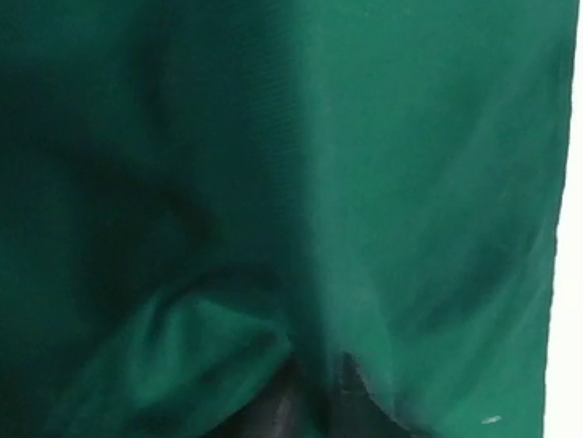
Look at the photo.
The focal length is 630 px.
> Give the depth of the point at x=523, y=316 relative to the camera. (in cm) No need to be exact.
28
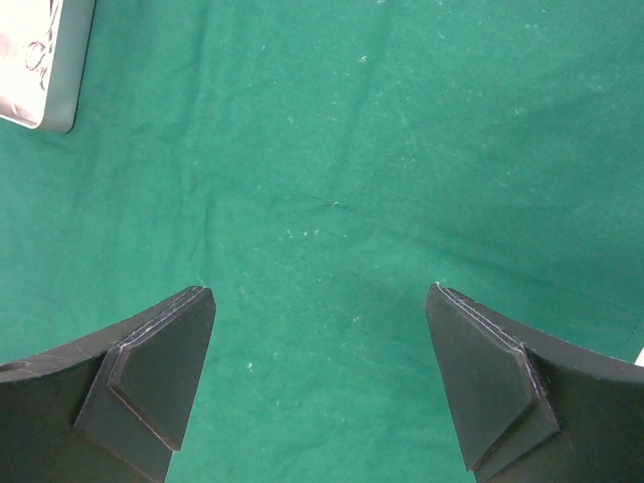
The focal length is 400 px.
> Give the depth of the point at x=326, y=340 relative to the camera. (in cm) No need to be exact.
29
